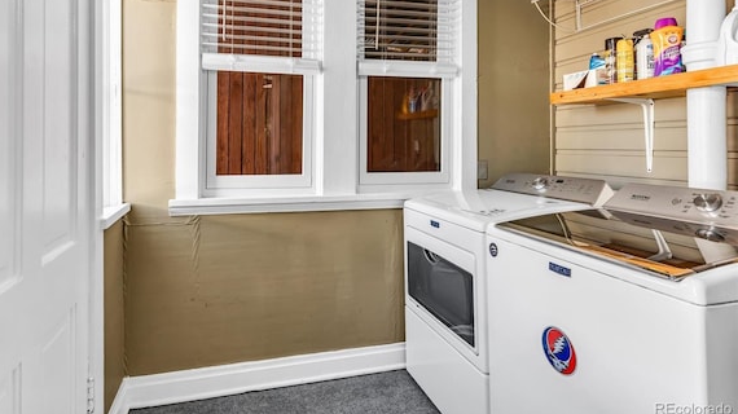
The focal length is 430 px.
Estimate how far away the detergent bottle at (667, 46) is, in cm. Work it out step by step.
Opposite edges: (665, 17), (670, 74)
Actual size ≈ 22.6 cm
Apparent size = √((670 − 665)² + (74 − 17)²) = 57 px
Distance from the camera = focal length × actual size ÷ apparent size = 430 × 22.6 ÷ 57 = 170.5 cm
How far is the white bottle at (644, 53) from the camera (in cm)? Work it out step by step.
Opposite edges: (642, 29), (645, 78)
Actual size ≈ 20.6 cm
Apparent size = √((645 − 642)² + (78 − 29)²) = 49 px
Distance from the camera = focal length × actual size ÷ apparent size = 430 × 20.6 ÷ 49 = 180.8 cm
